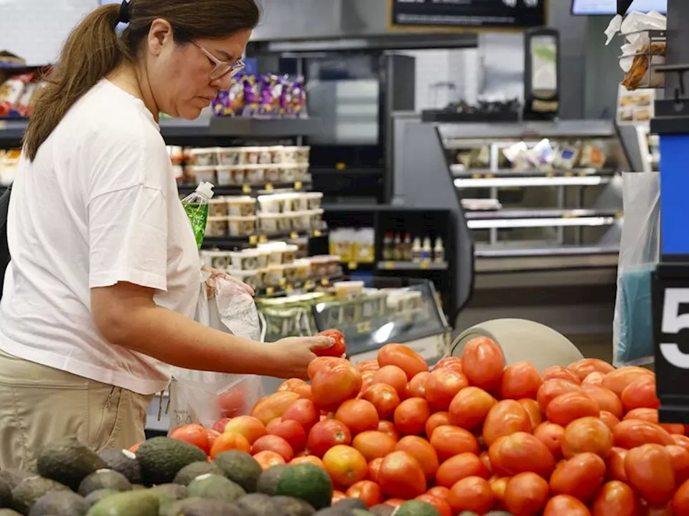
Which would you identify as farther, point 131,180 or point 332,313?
point 332,313

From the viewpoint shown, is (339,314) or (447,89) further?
(447,89)

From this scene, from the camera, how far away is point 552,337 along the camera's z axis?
2.39 m

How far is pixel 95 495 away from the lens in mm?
1439

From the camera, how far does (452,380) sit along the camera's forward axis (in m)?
1.87

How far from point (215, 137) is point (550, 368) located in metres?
4.97

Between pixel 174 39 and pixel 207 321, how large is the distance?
68 centimetres

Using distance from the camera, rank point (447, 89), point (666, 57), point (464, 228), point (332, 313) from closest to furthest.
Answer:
point (666, 57), point (332, 313), point (464, 228), point (447, 89)

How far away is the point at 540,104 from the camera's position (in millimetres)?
9250

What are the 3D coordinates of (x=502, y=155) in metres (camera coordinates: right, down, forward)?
(1.32, -0.86, 8.99)

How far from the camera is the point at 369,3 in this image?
10741mm

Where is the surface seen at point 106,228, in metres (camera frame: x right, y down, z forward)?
(-0.44, -0.05, 2.02)

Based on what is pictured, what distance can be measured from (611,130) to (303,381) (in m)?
7.17

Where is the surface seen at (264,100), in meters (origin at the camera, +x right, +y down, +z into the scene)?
(-0.48, -0.95, 6.56)

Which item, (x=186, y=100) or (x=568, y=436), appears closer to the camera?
(x=568, y=436)

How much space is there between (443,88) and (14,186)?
944 centimetres

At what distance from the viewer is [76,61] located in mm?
2244

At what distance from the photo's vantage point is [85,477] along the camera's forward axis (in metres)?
1.54

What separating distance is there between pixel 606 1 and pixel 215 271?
27.4 ft

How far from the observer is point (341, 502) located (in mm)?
1501

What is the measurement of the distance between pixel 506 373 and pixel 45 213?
3.18 feet

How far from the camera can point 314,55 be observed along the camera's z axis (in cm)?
1090

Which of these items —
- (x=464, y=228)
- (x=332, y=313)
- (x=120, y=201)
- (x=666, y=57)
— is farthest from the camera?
(x=464, y=228)
